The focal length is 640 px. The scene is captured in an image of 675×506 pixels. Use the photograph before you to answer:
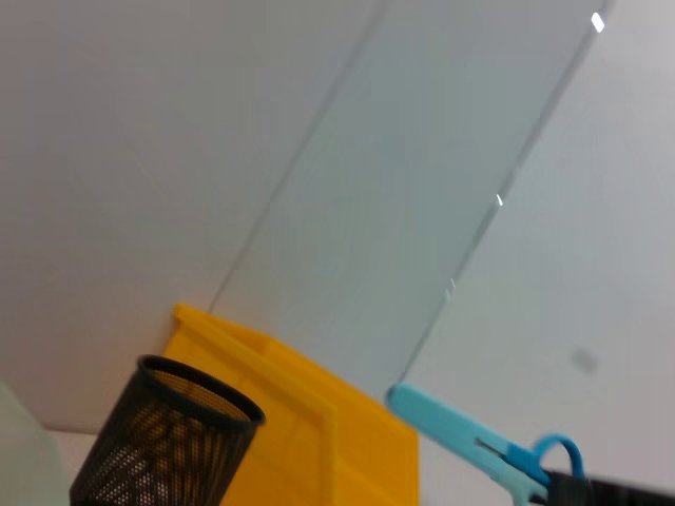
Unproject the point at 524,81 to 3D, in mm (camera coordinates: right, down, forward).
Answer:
(246, -220, 819)

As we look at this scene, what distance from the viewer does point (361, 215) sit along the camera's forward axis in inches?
26.63

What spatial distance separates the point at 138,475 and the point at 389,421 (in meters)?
0.258

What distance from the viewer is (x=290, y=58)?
0.524 metres

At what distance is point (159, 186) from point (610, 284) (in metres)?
0.575

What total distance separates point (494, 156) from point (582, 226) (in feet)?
0.473

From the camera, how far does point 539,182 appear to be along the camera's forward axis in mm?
877

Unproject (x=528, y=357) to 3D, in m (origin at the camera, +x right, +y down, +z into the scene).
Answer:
(0.252, 0.130, 0.819)

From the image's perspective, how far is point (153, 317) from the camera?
0.522m

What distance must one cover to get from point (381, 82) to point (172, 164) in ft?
0.780

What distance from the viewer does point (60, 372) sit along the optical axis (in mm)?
476

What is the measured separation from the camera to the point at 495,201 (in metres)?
0.893

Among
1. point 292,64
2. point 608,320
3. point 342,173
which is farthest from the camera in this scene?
point 608,320

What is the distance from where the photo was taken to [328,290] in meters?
0.686

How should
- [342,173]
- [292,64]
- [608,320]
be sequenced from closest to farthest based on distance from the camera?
[292,64], [342,173], [608,320]

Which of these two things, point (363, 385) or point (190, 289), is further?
point (363, 385)

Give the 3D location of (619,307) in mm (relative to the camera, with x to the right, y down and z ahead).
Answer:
(350, 63, 785)

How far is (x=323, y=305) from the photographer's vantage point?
0.690 metres

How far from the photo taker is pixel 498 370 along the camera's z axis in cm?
83.3

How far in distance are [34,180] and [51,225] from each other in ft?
0.110

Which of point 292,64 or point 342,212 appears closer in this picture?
point 292,64

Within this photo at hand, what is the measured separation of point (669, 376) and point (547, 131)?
0.357 meters

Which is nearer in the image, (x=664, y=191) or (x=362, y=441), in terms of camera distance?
(x=362, y=441)
